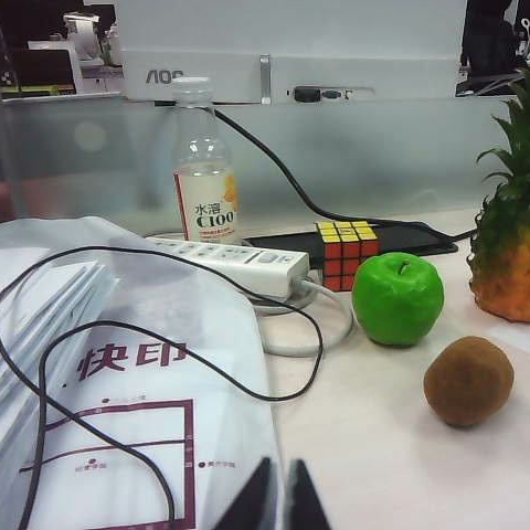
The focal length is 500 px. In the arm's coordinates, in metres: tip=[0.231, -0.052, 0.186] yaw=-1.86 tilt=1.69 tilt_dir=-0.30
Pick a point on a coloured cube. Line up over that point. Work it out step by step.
Coloured cube: pixel (347, 255)
Spot straight below the gripper: below the image
Offset right in the image: about 0.019 m
Offset up in the image: about 0.400 m
Image right, in the arm's axes = (cos(yaw), sin(yaw)) = (cos(-1.86), sin(-1.86)) = (-0.285, -0.958)
Image up, in the arm's axes = (-sin(yaw), cos(yaw)) = (0.958, -0.285)
Move = offset right * image right + offset up * image up = 0.019 * (-0.285, -0.958) + 0.400 * (0.958, -0.285) = (0.378, -0.132) m
Goal = tip + move = (0.231, -0.052) + (0.378, -0.132) = (0.609, -0.184) m
Distance to move = sqrt(0.378^2 + (-0.132)^2) = 0.400 m
Already lined up (within 0.02 m)? 0.400 >= 0.02, so no
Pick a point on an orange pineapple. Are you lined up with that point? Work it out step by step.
Orange pineapple: pixel (528, 239)
Spot straight below the gripper: below the image
Offset right in the image: about 0.170 m
Offset up in the image: about 0.328 m
Image right, in the arm's axes = (cos(yaw), sin(yaw)) = (cos(-1.86), sin(-1.86)) = (-0.285, -0.958)
Image up, in the arm's axes = (-sin(yaw), cos(yaw)) = (0.958, -0.285)
Move = offset right * image right + offset up * image up = 0.170 * (-0.285, -0.958) + 0.328 * (0.958, -0.285) = (0.266, -0.256) m
Goal = tip + move = (0.231, -0.052) + (0.266, -0.256) = (0.497, -0.308) m
Distance to move = sqrt(0.266^2 + (-0.256)^2) = 0.369 m
Lined up (within 0.02 m)? 0.369 >= 0.02, so no
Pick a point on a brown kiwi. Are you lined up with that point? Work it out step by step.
Brown kiwi: pixel (467, 380)
Spot straight below the gripper: below the image
Offset right in the image: about 0.091 m
Offset up in the image: about 0.199 m
Image right, in the arm's axes = (cos(yaw), sin(yaw)) = (cos(-1.86), sin(-1.86)) = (-0.285, -0.958)
Image up, in the arm's axes = (-sin(yaw), cos(yaw)) = (0.958, -0.285)
Move = offset right * image right + offset up * image up = 0.091 * (-0.285, -0.958) + 0.199 * (0.958, -0.285) = (0.165, -0.144) m
Goal = tip + move = (0.231, -0.052) + (0.165, -0.144) = (0.396, -0.196) m
Distance to move = sqrt(0.165^2 + (-0.144)^2) = 0.219 m
Lined up (within 0.02 m)? 0.219 >= 0.02, so no
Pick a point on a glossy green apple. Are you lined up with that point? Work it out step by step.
Glossy green apple: pixel (396, 297)
Spot straight below the gripper: below the image
Offset right in the image: about 0.056 m
Offset up in the image: about 0.287 m
Image right, in the arm's axes = (cos(yaw), sin(yaw)) = (cos(-1.86), sin(-1.86)) = (-0.285, -0.958)
Image up, in the arm's axes = (-sin(yaw), cos(yaw)) = (0.958, -0.285)
Move = offset right * image right + offset up * image up = 0.056 * (-0.285, -0.958) + 0.287 * (0.958, -0.285) = (0.259, -0.135) m
Goal = tip + move = (0.231, -0.052) + (0.259, -0.135) = (0.490, -0.187) m
Distance to move = sqrt(0.259^2 + (-0.135)^2) = 0.292 m
Lined up (within 0.02 m)? 0.292 >= 0.02, so no
